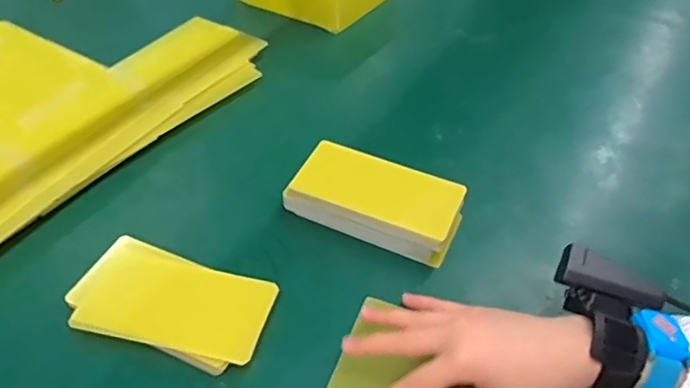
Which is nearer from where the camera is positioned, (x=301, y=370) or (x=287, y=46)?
(x=301, y=370)

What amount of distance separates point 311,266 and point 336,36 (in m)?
0.363

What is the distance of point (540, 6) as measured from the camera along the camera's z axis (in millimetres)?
754

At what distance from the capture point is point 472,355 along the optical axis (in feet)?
1.127

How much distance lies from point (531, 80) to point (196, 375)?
1.610ft

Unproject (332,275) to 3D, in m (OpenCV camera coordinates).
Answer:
(-0.010, 0.068, 0.457)

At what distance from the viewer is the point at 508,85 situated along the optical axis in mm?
637

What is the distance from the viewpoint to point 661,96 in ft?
2.094

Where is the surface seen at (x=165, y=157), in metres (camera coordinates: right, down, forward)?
(-0.175, -0.035, 0.550)

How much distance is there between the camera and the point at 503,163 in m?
0.537

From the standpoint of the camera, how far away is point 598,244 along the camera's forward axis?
47.0 cm

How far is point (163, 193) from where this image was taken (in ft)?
1.716

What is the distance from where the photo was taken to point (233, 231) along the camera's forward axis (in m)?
0.487

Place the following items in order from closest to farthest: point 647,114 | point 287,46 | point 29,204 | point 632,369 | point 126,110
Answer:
point 632,369, point 29,204, point 126,110, point 647,114, point 287,46

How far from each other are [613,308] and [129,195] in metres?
0.418

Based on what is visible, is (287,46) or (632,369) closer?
(632,369)

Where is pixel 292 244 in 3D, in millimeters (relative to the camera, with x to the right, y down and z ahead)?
(-45, 44, 480)

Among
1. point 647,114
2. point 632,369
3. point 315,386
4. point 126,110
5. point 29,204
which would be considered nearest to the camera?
point 632,369

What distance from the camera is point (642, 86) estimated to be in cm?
65.1

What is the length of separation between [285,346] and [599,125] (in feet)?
1.387

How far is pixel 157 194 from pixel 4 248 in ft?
0.411

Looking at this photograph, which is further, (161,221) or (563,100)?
(563,100)

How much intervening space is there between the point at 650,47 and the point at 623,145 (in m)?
0.214
